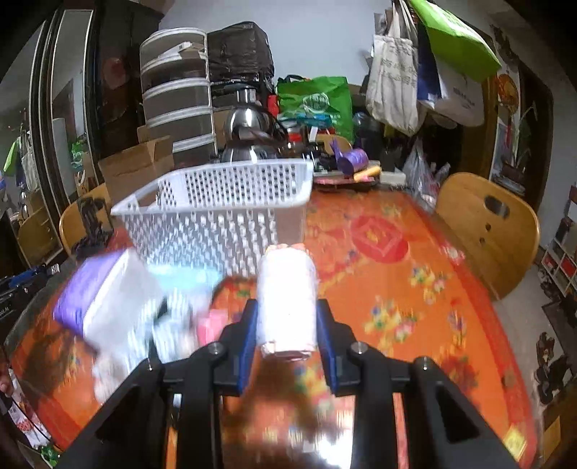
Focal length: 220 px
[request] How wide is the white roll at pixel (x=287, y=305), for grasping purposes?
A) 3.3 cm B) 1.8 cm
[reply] A
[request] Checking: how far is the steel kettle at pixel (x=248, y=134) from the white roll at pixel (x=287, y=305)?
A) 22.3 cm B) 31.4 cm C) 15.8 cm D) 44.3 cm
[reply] D
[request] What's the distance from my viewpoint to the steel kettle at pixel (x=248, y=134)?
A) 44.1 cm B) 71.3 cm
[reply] A
